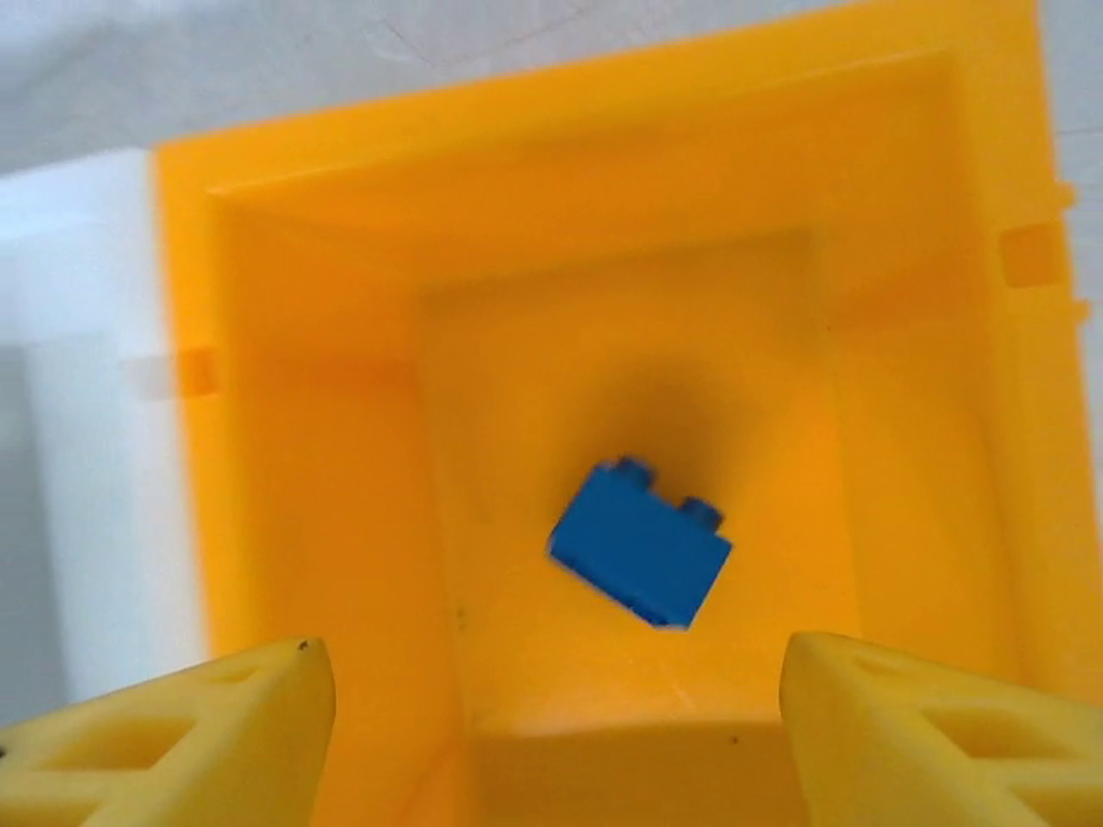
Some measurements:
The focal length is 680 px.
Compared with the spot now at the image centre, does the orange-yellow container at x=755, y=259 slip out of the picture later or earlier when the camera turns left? earlier
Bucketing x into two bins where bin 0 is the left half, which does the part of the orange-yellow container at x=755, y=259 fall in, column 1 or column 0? column 1
